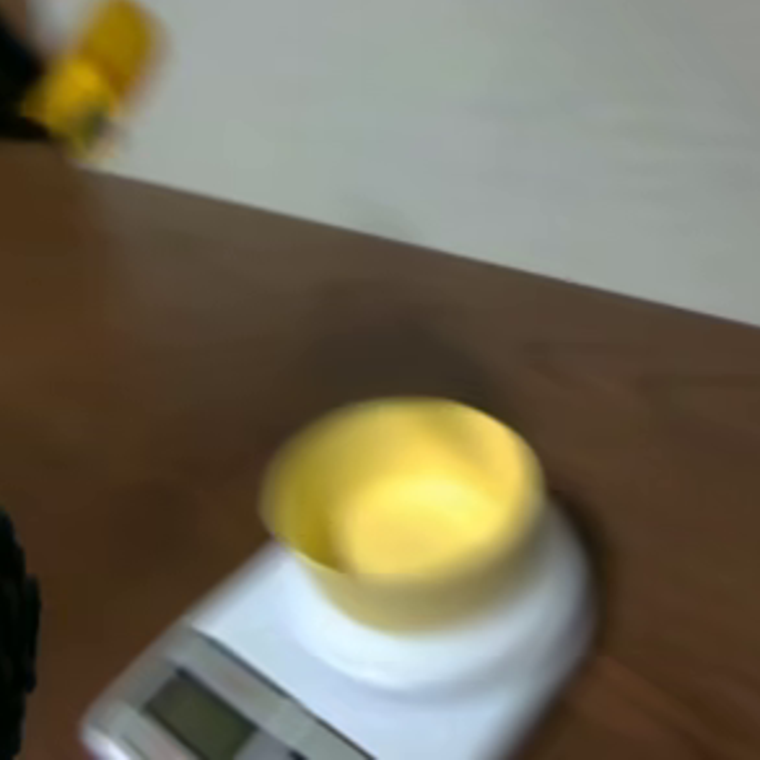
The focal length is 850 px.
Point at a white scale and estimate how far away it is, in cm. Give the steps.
Pixel: (271, 680)
Edge pixels: (114, 684), (590, 626)
Span in pixels = sqrt((590 - 114)^2 + (684 - 626)^2) = 480 px
Actual span: about 22.7 cm
Depth = focal length * actual span / span in pixels = 850 * 22.7 / 480 = 40.2 cm
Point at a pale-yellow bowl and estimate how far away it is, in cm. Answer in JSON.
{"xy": [403, 486], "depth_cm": 43.3}
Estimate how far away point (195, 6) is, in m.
0.824
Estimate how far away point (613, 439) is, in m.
0.512
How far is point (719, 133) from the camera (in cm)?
58.6
